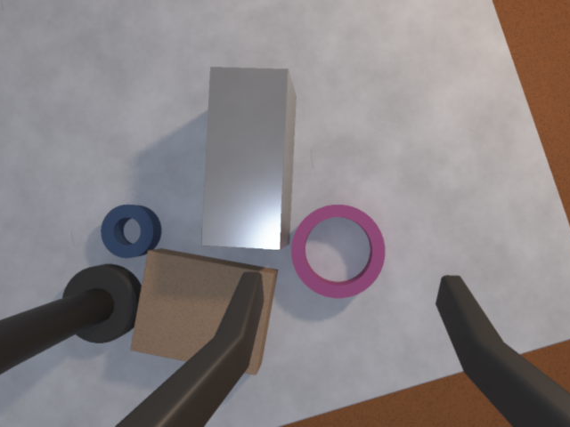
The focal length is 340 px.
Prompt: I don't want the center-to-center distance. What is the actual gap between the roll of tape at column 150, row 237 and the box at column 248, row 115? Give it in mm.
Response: 78

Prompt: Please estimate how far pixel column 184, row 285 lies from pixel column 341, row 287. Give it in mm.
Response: 173

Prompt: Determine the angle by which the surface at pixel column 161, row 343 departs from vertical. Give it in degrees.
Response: 90

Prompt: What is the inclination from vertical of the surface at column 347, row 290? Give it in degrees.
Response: 90

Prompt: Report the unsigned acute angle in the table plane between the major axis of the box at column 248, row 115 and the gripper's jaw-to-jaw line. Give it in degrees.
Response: 88

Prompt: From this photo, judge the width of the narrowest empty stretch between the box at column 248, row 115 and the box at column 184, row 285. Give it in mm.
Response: 22

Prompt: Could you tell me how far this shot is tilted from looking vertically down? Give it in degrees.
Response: 8

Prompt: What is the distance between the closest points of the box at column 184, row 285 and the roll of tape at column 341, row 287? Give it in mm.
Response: 22

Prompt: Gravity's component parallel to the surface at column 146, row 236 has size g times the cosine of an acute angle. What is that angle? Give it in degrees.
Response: 90

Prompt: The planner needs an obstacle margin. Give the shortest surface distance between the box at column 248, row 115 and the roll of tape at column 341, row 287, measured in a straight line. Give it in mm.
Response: 5

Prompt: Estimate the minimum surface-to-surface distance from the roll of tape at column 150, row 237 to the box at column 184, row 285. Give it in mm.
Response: 7

